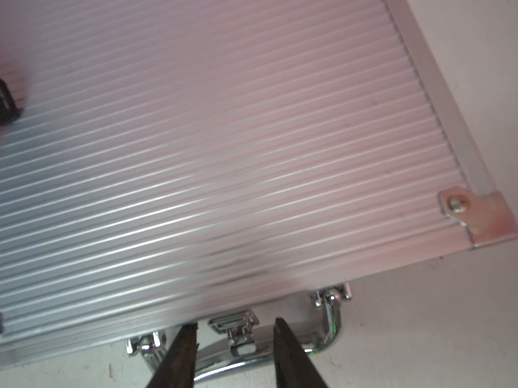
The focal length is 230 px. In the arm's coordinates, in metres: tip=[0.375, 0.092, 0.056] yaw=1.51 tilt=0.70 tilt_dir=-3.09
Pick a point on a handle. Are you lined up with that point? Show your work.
Handle: at (328, 329)
Where the gripper would land, going straight down: (236, 329)
Offset right in the image ≈ 0.050 m
Offset up in the image ≈ -0.009 m
Image right, in the arm's axes = (cos(yaw), sin(yaw)) = (cos(1.51), sin(1.51)) = (0.061, 0.998)
Image up, in the arm's axes = (-sin(yaw), cos(yaw)) = (-0.998, 0.061)
Move = offset right · image right + offset up · image up = 0.050 · (0.061, 0.998) + (-0.009) · (-0.998, 0.061) = (0.012, 0.049) m
Target = tip + move = (0.375, 0.092) + (0.012, 0.049) = (0.387, 0.141) m
Length of the move = √(0.012² + 0.049²) = 0.050 m
Lined up (within 0.02 m)? 0.050 ≥ 0.02, so no
